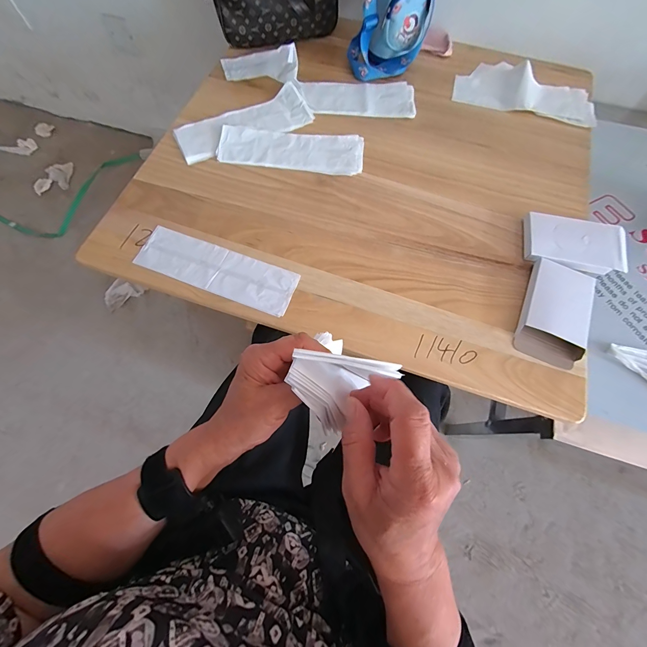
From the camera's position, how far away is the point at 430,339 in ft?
1.482

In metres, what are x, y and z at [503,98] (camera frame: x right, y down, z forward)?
(0.364, -0.454, 0.633)

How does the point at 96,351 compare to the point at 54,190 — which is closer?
the point at 96,351

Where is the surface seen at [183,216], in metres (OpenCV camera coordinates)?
(-0.229, -0.176, 0.513)

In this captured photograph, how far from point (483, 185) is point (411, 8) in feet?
1.109

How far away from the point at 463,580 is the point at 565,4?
51.02 inches

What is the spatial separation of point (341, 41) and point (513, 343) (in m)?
0.745

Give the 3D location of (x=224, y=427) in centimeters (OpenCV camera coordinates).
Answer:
(-7.9, 8.3, 25.1)

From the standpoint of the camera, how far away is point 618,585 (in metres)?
0.769

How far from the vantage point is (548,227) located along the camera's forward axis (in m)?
0.506

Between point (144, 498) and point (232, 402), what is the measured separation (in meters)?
0.100

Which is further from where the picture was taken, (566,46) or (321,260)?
(566,46)

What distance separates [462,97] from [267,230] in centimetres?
50.1

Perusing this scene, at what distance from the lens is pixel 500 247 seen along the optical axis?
1.682ft

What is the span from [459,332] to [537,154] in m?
0.405

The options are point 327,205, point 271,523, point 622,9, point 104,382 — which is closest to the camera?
point 271,523

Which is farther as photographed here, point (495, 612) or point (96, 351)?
point (96, 351)

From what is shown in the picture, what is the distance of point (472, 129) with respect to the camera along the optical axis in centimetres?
60.2

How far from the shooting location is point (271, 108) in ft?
1.989

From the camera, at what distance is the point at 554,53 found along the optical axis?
2.224ft

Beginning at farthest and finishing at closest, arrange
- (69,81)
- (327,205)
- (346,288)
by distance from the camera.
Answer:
(69,81), (327,205), (346,288)

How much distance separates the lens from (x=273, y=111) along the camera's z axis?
0.604 meters

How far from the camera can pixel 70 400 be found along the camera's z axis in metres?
0.909
